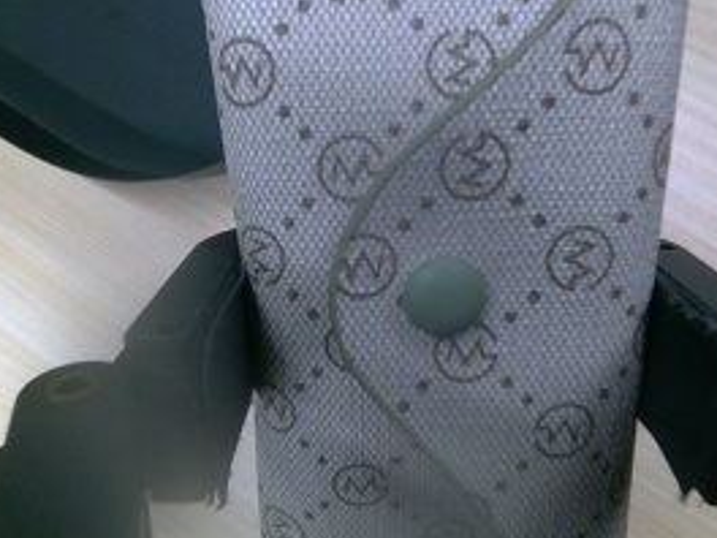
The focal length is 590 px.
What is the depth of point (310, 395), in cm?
8.2
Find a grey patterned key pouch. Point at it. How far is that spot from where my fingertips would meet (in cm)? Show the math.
Where the fingertips would meet: pixel (426, 267), depth ≈ 11.2 cm
Grey patterned key pouch: pixel (446, 72), depth ≈ 6.8 cm
Ahead = object depth - fingertip depth = 6.8 - 11.2 = -4.4 cm
Right of the fingertips ≈ -0.1 cm
Down from the fingertips ≈ -2.5 cm
Straight-line distance = √(ahead² + right² + down²) = √((-4.4)² + (-0.1)² + (-2.5)²) = 5.1 cm
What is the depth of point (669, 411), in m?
0.08
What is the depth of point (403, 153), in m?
0.07
